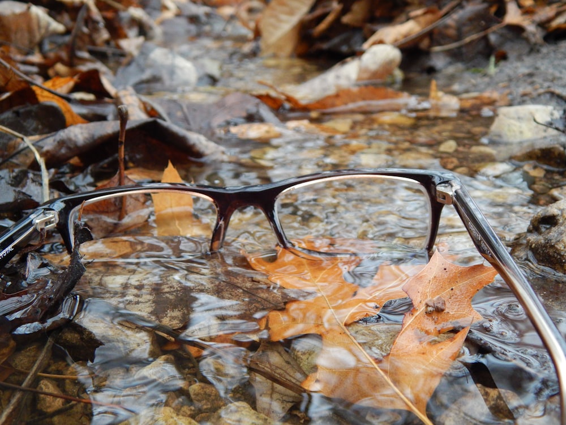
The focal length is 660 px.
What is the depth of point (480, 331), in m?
0.17
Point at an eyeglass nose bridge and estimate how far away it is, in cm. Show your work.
Location: (243, 202)
Opposite edges: (216, 219), (274, 208)
Size in pixels = √((274 − 216)² + (219 − 208)²) = 59 px
Real size ≈ 2.0 cm
Depth = focal length × real size / size in pixels = 660 × 2.0 / 59 = 22.4 cm
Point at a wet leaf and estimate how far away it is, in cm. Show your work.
Location: (109, 132)
Opposite edges: (14, 159), (221, 147)
Size in pixels = √((221 − 14)² + (159 − 147)²) = 207 px
Real size ≈ 8.5 cm
Depth = focal length × real size / size in pixels = 660 × 8.5 / 207 = 27.1 cm
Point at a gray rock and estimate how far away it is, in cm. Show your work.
Location: (157, 71)
Opposite edges: (116, 73), (196, 71)
Size in pixels = √((196 − 116)² + (73 − 71)²) = 80 px
Real size ≈ 5.6 cm
Depth = focal length × real size / size in pixels = 660 × 5.6 / 80 = 46.2 cm
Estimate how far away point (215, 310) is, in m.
0.19
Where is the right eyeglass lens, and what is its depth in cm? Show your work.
Location: (355, 215)
Opposite edges: (277, 215), (430, 215)
Size in pixels = 430 − 277 = 153 px
Real size ≈ 5.8 cm
Depth = focal length × real size / size in pixels = 660 × 5.8 / 153 = 25.0 cm
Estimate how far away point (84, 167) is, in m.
0.27
